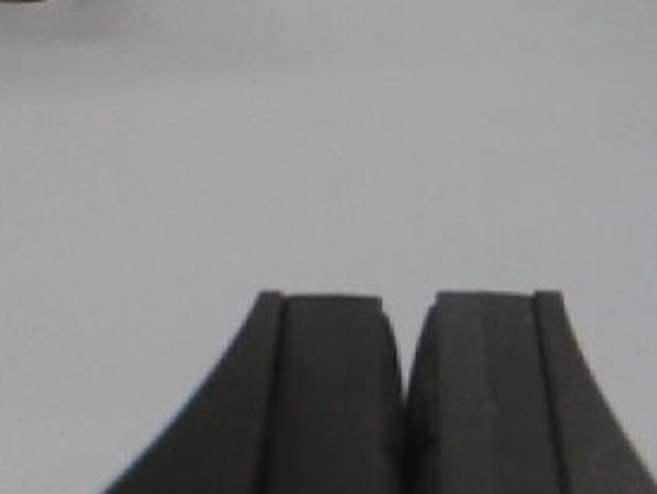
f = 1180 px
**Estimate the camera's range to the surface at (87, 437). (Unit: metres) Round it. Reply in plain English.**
Estimated at 1.3m.

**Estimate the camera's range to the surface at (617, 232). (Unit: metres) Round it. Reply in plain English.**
Estimated at 1.5m.

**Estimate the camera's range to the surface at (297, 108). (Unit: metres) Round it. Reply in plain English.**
Estimated at 1.8m.

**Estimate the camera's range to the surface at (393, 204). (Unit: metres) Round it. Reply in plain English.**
Estimated at 1.6m.

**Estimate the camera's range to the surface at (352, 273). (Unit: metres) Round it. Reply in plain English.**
Estimated at 1.5m.

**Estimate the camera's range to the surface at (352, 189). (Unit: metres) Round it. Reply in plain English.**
Estimated at 1.6m.

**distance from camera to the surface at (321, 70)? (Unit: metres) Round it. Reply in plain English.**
The depth is 1.9m.

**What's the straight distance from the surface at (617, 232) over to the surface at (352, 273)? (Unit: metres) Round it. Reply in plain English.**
Just about 0.3m.

